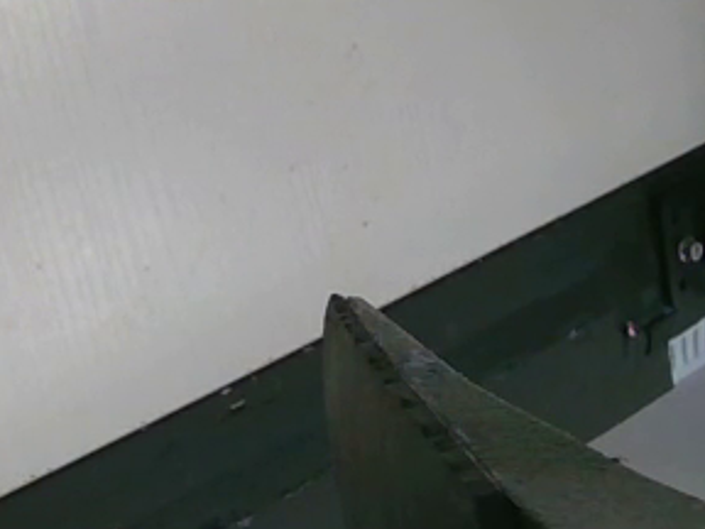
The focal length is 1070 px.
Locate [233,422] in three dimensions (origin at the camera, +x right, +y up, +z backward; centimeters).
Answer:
(-5.3, -6.9, -46.9)

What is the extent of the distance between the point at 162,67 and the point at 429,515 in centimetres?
34.1

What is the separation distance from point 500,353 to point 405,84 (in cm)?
15.4

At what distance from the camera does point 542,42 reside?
53.1 cm

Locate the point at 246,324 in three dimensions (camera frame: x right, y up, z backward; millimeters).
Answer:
(-47, -26, -461)

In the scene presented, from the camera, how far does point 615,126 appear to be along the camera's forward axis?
1.884 ft

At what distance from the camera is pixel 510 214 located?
0.542m

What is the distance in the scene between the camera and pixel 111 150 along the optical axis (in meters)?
0.405

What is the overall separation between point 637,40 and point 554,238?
0.365 feet

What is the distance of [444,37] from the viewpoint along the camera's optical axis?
1.620 ft

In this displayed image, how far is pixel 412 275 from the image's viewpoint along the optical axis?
0.512 m

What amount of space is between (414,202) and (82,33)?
18.4 cm

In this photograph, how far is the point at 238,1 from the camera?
42.4cm

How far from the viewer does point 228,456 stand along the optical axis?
0.471 metres

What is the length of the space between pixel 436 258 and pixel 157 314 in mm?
149

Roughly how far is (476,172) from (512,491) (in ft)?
1.458

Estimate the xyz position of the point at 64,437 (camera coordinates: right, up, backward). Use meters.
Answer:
(-0.116, -0.070, -0.420)

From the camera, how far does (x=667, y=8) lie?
579 mm
